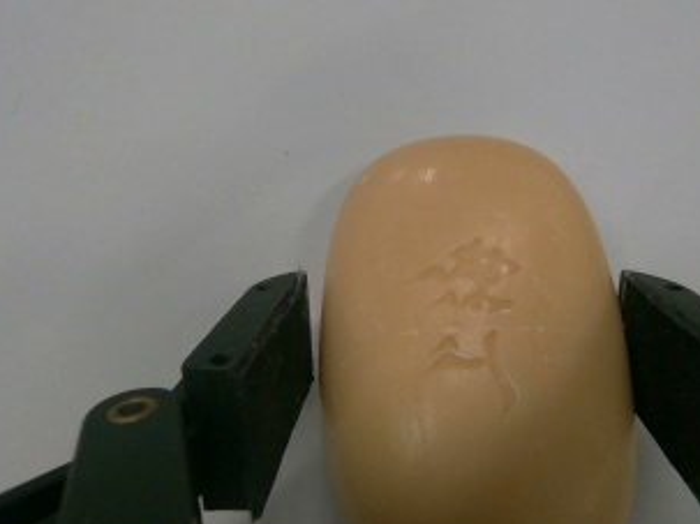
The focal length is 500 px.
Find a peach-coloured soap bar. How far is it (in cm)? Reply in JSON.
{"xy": [474, 375], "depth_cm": 7.5}
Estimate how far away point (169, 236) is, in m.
0.125
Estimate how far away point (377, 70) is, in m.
0.143
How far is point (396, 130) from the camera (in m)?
0.135
